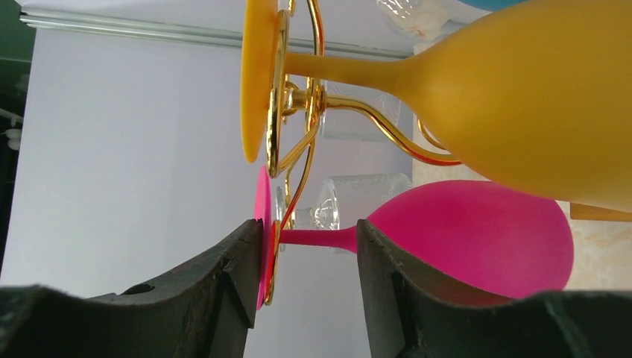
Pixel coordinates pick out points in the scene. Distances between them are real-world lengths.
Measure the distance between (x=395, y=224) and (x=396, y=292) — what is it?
0.257 ft

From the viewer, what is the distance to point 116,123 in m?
0.759

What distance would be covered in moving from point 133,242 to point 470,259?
78.1 centimetres

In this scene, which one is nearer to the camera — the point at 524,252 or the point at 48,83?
the point at 524,252

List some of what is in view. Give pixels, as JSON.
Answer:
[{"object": "yellow glass", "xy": [536, 82]}, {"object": "pink wine glass", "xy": [477, 239]}]

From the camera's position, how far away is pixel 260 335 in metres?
0.765

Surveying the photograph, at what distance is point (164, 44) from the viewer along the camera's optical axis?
0.790 meters

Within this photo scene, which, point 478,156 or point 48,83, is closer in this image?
point 478,156

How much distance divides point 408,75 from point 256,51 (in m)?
0.056

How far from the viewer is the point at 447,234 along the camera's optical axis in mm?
151

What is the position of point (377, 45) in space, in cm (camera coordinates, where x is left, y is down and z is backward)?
(-15.8, -35.0, -82.9)

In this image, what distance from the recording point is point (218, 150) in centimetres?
78.8

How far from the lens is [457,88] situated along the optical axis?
10.9 centimetres

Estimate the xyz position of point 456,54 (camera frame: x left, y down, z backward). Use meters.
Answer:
(-0.048, -0.043, -0.109)

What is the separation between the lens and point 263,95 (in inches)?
3.79

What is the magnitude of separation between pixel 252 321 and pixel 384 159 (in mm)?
762

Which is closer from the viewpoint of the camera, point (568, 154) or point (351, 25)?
point (568, 154)

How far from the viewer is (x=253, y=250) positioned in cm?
12.0
